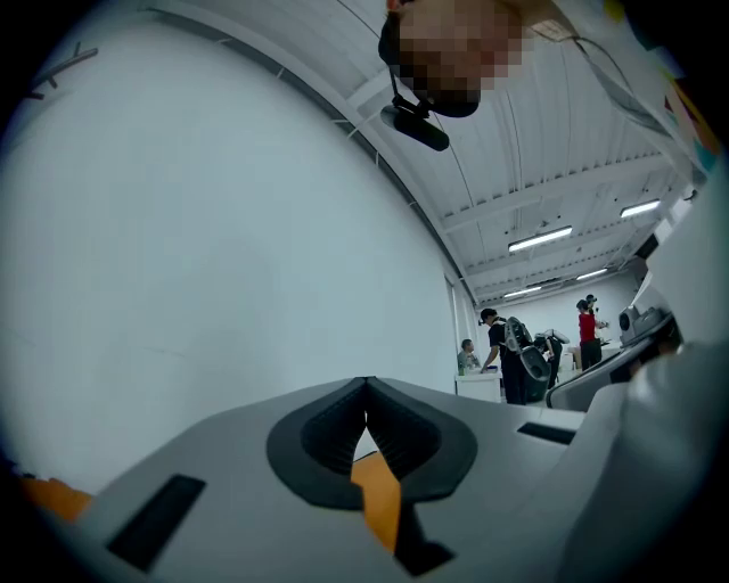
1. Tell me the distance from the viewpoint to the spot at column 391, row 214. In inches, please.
roughly 51.5 in
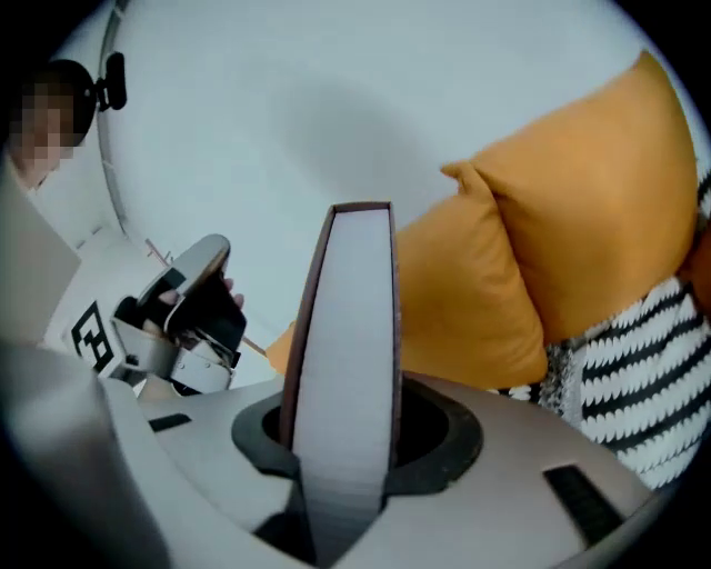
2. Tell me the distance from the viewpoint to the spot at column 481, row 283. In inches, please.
roughly 6.8 in
